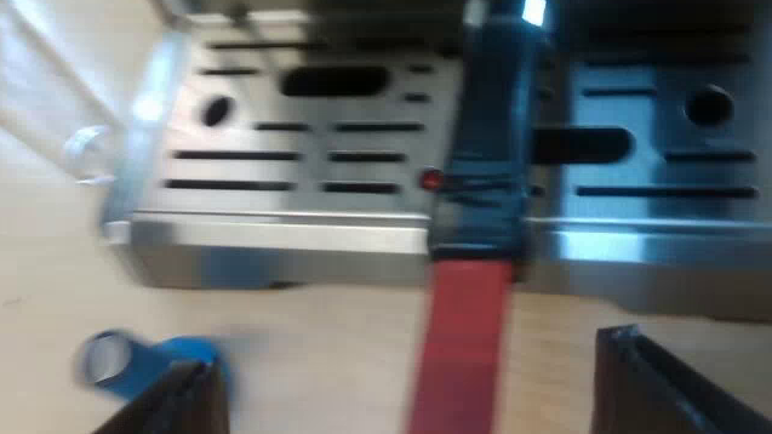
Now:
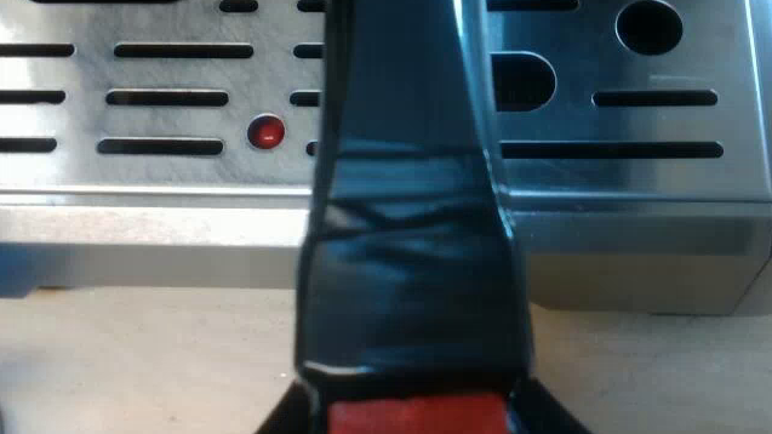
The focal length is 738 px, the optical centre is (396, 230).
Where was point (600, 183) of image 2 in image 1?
[664, 215]
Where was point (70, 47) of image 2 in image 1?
[306, 125]
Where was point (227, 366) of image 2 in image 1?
[392, 350]
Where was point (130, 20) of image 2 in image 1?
[346, 107]
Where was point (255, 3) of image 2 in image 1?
[427, 95]
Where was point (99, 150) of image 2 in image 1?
[321, 189]
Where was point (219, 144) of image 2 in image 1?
[398, 186]
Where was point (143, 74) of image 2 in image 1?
[351, 141]
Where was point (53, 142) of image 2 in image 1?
[292, 184]
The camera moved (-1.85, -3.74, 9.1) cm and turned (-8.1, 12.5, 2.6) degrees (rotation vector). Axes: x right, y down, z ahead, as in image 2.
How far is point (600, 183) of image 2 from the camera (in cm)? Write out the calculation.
Same point in image 1: (664, 215)
Lens distortion: small
Corrected for the turn = (664, 215) rotated by (8.1, -12.5, -2.6) degrees = (492, 105)
Shift in x = 492 - 600 = -108 px
Pixels from centre = 492 - 396 = 96 px
Depth = (focal length · move right - pixels from centre · move ahead) / shift = (738 · (-1.85) - 96 · 9.1) / (-108) = (-1365.3 - 873.6) / (-108) = -2238.9 / (-108) = 20.7 cm
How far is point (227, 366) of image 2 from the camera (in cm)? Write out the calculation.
Same point in image 1: (392, 350)
Lens distortion: small
Corrected for the turn = (392, 350) rotated by (8.1, -12.5, -2.6) degrees = (232, 250)
Shift in y = 250 - 366 = -116 px
Pixels from centre = 250 - 230 = 20 px
Depth = (focal length · move down - pixels from centre · move ahead) / shift = (738 · (-3.74) - 20 · 9.1) / (-116) = (-2760.12 - 182) / (-116) = -2942.12 / (-116) = 25.4 cm
